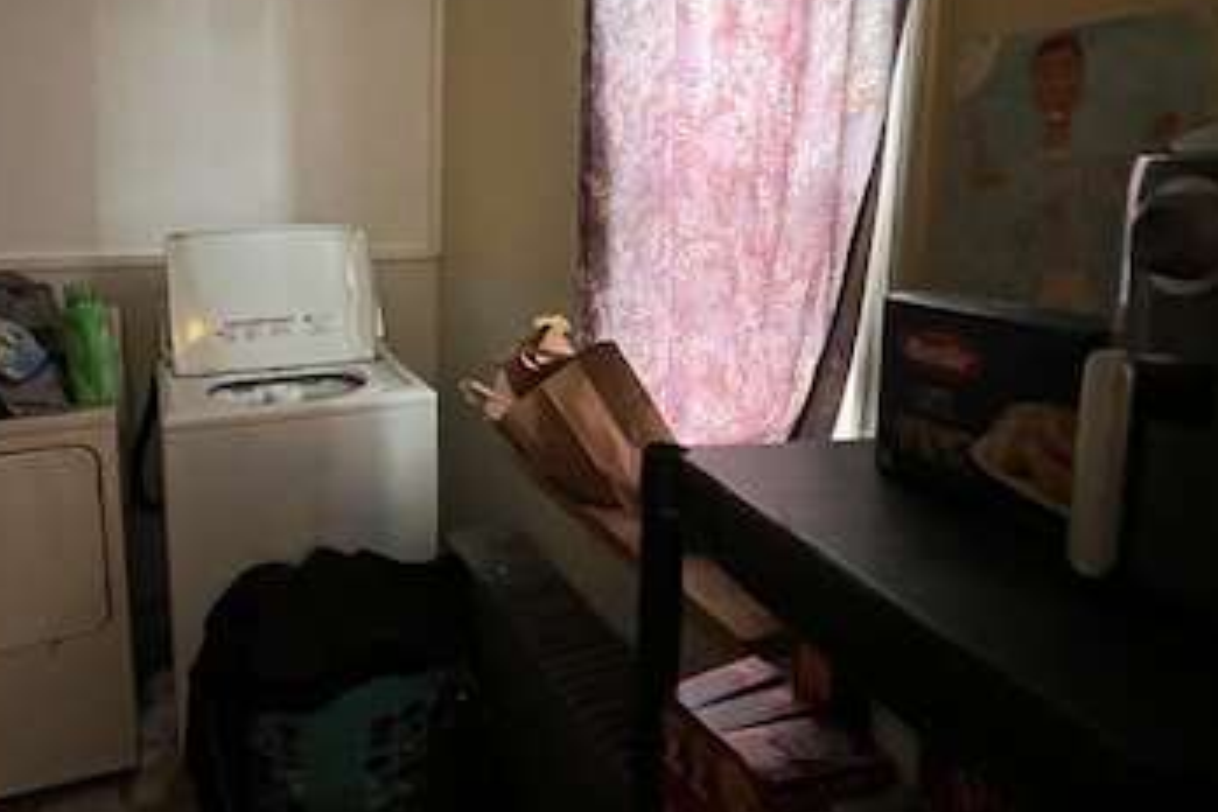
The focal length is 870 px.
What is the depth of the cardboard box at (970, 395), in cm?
66.7
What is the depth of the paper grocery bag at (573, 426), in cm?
138.5
